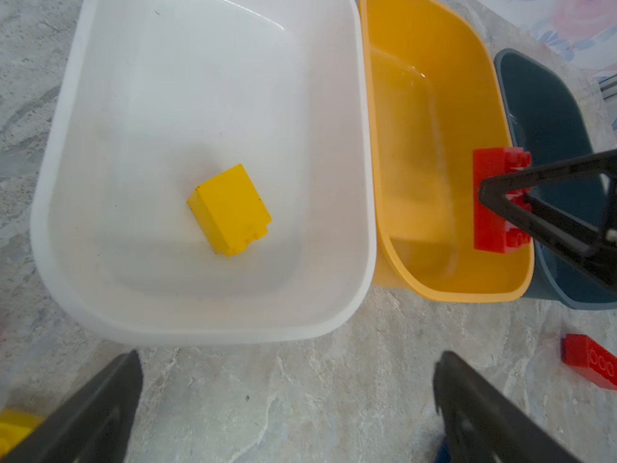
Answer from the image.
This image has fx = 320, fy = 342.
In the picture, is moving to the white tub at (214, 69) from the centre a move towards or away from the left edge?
towards

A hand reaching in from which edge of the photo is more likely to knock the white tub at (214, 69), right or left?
left

